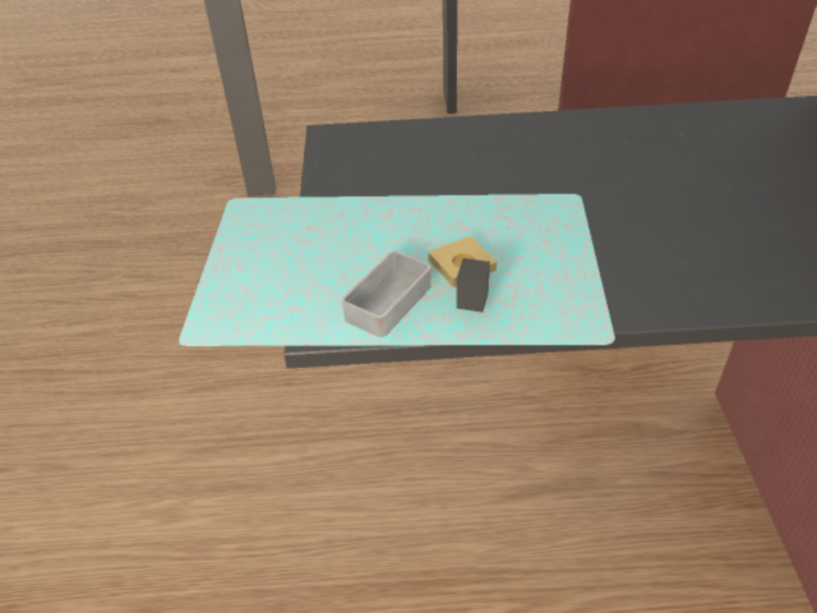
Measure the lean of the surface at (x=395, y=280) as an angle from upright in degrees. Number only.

89

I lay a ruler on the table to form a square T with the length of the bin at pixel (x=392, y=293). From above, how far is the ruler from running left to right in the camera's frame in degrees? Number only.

36

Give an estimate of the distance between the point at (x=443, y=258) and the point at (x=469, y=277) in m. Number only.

0.101

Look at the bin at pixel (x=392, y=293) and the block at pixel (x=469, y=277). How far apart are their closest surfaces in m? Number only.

0.043

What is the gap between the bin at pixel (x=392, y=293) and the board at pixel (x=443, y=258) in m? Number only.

0.024

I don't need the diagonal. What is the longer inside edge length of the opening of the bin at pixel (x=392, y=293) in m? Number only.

0.115

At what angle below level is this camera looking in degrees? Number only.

43

